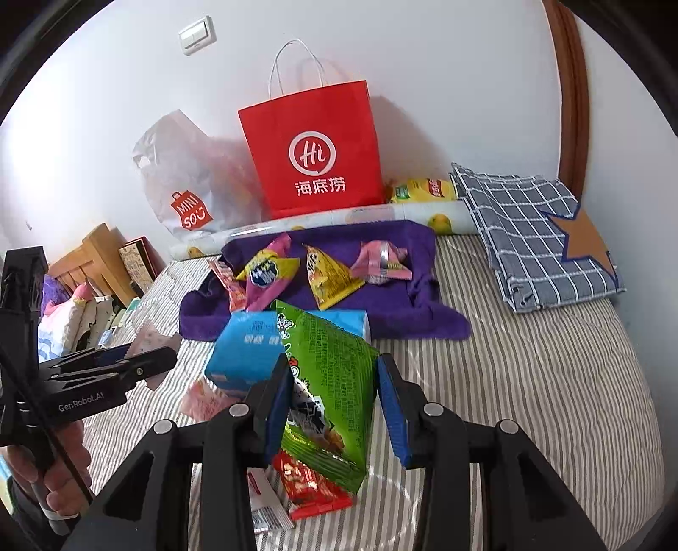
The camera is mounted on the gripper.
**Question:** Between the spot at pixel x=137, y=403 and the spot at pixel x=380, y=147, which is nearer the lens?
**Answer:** Pretty sure it's the spot at pixel x=137, y=403.

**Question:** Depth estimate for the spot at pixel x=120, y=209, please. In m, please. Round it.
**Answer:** 0.66 meters from the camera.

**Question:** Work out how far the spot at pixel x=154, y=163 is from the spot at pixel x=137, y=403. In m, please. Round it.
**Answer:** Just about 0.42 meters.

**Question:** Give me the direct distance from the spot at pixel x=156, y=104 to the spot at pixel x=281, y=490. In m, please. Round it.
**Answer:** Roughly 0.82 meters in a straight line.

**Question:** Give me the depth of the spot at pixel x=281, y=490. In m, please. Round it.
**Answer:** About 0.18 meters.

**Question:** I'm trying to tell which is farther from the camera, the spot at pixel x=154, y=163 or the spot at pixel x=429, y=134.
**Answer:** The spot at pixel x=429, y=134, I'd say.

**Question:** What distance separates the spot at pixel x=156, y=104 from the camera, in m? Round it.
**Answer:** Somewhere near 0.41 meters.

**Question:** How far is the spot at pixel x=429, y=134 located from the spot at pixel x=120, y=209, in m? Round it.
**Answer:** Somewhere around 0.99 meters.

